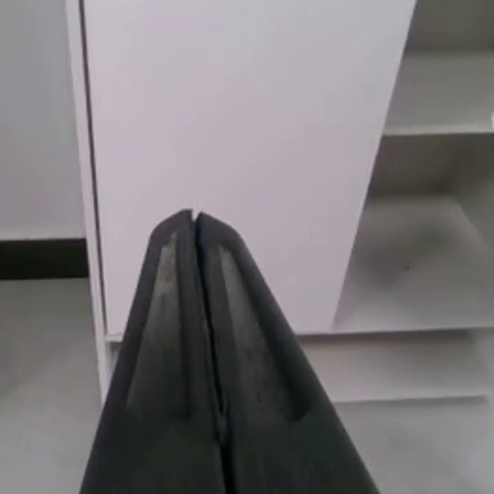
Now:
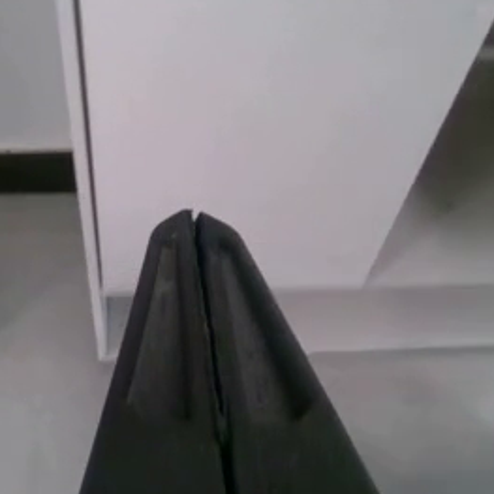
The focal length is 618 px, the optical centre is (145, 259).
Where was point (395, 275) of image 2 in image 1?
[356, 325]
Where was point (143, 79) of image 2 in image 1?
[137, 147]
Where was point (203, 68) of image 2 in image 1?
[182, 137]
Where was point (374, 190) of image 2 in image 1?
[328, 239]
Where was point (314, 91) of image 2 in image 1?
[268, 154]
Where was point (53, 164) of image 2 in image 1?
[65, 251]
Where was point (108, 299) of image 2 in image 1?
[112, 343]
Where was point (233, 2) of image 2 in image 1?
[201, 87]
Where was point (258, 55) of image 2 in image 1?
[223, 126]
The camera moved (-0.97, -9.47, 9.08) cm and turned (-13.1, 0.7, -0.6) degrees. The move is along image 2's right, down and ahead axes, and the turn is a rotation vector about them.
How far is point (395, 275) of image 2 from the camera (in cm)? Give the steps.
In image 1: (356, 325)
Lens distortion: small
Without the rotation = (356, 325) rotated by (13.1, -0.7, 0.6) degrees = (348, 185)
Parallax in y = 185 - 275 = -90 px
Pixels from centre = 185 - 259 = -74 px
Depth = (focal length · move down - pixels from centre · move ahead) / parallax = (618 · (-9.47) - (-74) · 9.08) / (-90) = (-5852.46 - (-671.92)) / (-90) = -5180.54 / (-90) = 57.6 cm
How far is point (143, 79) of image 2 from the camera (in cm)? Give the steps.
In image 1: (137, 147)
Lens distortion: small
Without the rotation = (137, 147) rotated by (13.1, -0.7, 0.6) degrees = (131, -8)
Parallax in y = -8 - 79 = -87 px
Pixels from centre = -8 - 259 = -267 px
Depth = (focal length · move down - pixels from centre · move ahead) / parallax = (618 · (-9.47) - (-267) · 9.08) / (-87) = (-5852.46 - (-2424.36)) / (-87) = -3428.1 / (-87) = 39.4 cm
